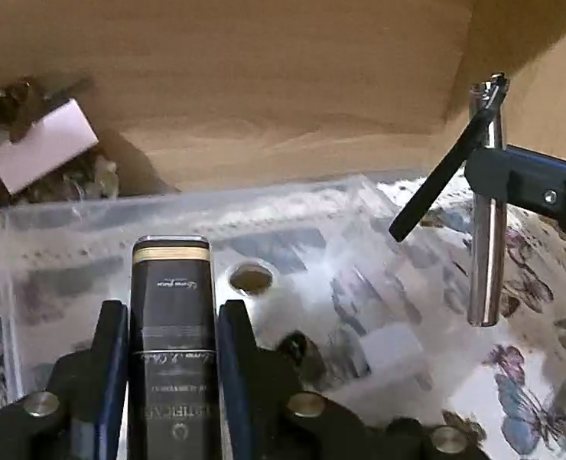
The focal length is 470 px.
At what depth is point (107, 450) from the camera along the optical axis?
2.84 inches

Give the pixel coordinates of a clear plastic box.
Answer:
(73,283)

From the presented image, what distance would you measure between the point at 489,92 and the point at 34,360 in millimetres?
267

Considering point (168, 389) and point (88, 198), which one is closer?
point (168, 389)

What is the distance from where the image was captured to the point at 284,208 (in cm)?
40.7

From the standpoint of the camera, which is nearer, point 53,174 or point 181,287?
point 181,287

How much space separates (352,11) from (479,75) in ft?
0.61

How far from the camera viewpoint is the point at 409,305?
1.192 ft

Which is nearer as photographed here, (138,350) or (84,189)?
(138,350)

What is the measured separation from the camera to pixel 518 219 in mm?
473

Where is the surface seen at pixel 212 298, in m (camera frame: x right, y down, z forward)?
(-0.018, 0.018, 0.122)

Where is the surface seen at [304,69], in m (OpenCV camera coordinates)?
(0.024, -0.150, 0.427)

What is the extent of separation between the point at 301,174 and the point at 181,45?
20.0cm

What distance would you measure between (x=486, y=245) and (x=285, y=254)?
0.693 ft

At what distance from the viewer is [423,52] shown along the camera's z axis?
0.48 meters

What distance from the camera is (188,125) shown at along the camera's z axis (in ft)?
1.32

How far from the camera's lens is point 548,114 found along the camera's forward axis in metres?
0.42

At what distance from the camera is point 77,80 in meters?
0.33
